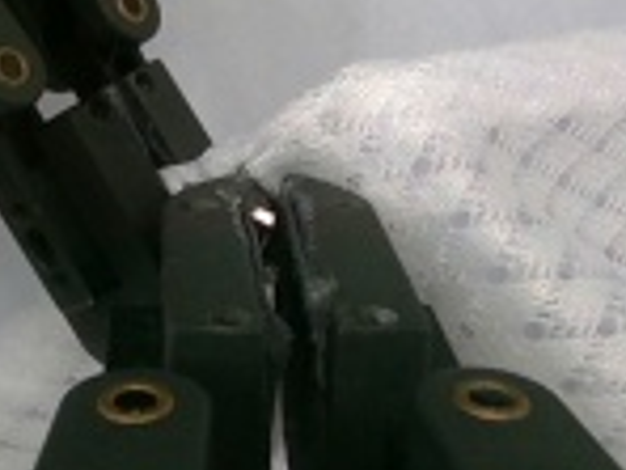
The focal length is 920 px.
Q1. I'm trying to tell which is farther from the camera, the spot at pixel 247,57 or the spot at pixel 247,395. Answer in a sentence.
A1. Comparing how far the spot at pixel 247,57 and the spot at pixel 247,395 are from the camera, the farther is the spot at pixel 247,57.

Q2. What's the range from the camera to the spot at pixel 416,319? Give it in metres. Answer in a sentence.
A2. From the viewpoint of this photo, the spot at pixel 416,319 is 0.076 meters away.

Q3. distance from the spot at pixel 416,319 to the spot at pixel 247,395? Give it in metres. Answer in a sentence.
A3. From the spot at pixel 416,319 to the spot at pixel 247,395 it is 0.015 meters.

Q4. Any idea how far the spot at pixel 179,281 is from the spot at pixel 306,285? Give it in metres. Answer in a sentence.
A4. distance from the spot at pixel 179,281 to the spot at pixel 306,285 is roughly 0.011 meters

Q5. How far off is the spot at pixel 179,281 from whoever took this picture? Give it in metres. Answer in a sentence.
A5. Seen from the camera, the spot at pixel 179,281 lies at a depth of 0.082 meters.

Q6. Say how far the spot at pixel 167,357 is from the spot at pixel 162,35. Give it in metres. Answer in a sentence.
A6. As the crow flies, the spot at pixel 167,357 to the spot at pixel 162,35 is 0.141 meters.

Q7. Under 0.14 meters from the camera, the spot at pixel 167,357?
A7. Yep

Q8. If I'm looking through this camera, how far away is the spot at pixel 306,285? Give it in metres. Answer in a sentence.
A8. The spot at pixel 306,285 appears at a camera distance of 0.082 meters.

